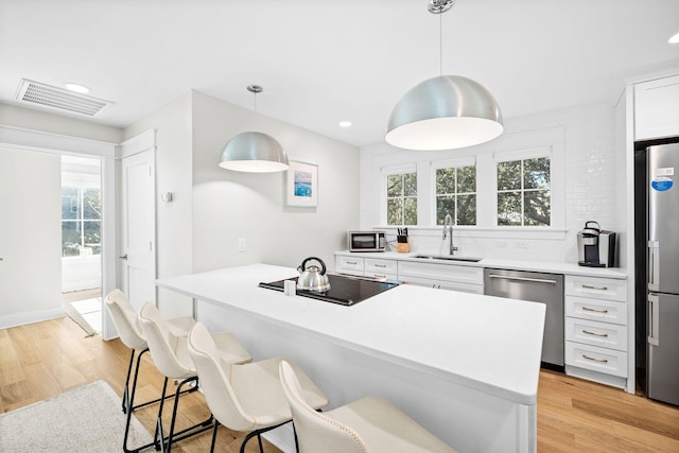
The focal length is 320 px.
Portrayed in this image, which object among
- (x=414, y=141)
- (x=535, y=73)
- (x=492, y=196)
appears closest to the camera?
(x=414, y=141)

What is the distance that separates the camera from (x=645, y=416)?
7.15 ft

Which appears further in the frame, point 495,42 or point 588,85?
point 588,85

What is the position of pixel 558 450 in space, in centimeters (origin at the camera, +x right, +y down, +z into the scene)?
(130, 132, 187)

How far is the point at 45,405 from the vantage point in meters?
2.30

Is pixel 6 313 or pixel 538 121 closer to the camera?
pixel 538 121

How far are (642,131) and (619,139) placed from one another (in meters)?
0.44

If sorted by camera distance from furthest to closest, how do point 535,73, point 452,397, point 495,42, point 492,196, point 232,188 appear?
point 492,196 > point 232,188 > point 535,73 > point 495,42 > point 452,397

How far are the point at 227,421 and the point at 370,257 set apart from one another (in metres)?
2.95

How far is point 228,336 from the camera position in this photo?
1.95m

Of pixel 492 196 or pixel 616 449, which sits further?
pixel 492 196

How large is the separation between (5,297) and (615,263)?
6.81 m

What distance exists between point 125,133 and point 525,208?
4586mm

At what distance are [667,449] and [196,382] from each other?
3.14 metres

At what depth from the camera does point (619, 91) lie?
268cm

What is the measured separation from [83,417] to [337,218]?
3.10 m

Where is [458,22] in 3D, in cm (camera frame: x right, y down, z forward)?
(67, -114, 177)

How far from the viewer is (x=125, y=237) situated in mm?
3535

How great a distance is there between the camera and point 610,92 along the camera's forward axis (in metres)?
2.73

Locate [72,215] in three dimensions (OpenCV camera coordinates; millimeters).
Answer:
(-5105, -203, 6059)

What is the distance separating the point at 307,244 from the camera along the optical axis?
12.5ft

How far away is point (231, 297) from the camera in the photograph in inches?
72.1

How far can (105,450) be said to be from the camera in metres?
1.87
